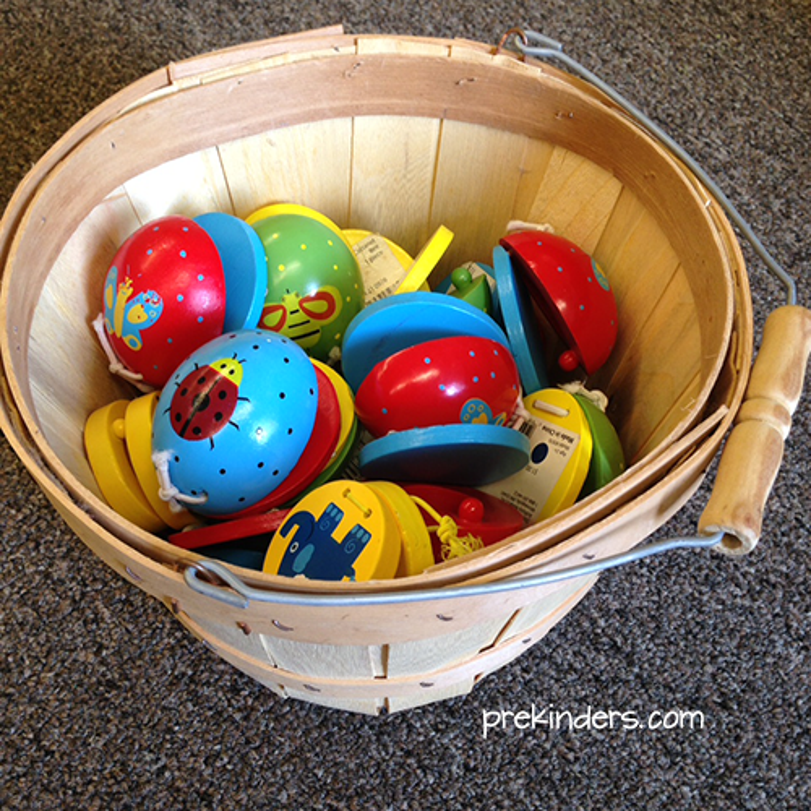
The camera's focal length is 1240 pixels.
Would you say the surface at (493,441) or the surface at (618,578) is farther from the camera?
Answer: The surface at (618,578)
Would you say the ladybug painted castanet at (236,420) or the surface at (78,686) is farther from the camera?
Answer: The surface at (78,686)
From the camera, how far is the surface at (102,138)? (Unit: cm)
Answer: ~38.9 cm
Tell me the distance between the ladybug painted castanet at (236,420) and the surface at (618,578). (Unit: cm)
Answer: ~17.9 cm
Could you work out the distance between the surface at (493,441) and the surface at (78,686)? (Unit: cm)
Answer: ~18.1 cm
